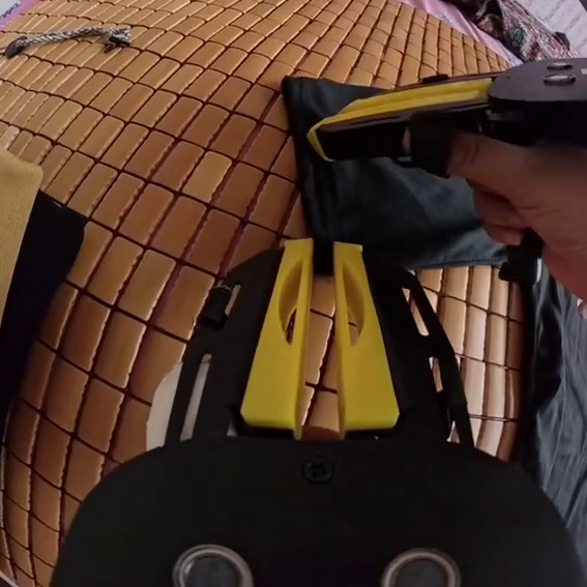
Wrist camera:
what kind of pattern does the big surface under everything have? it has a grid of small brown rectangles with dark gaps between them.
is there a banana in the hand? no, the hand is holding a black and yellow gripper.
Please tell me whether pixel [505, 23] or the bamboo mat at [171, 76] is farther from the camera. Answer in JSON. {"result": "pixel [505, 23]"}
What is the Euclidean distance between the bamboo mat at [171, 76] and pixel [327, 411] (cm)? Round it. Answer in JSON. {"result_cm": 27}
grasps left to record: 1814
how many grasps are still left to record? 1814 grasps
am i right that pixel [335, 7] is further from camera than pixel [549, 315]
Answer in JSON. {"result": true}
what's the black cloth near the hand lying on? a brown tiled mat
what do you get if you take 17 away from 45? you get 28.
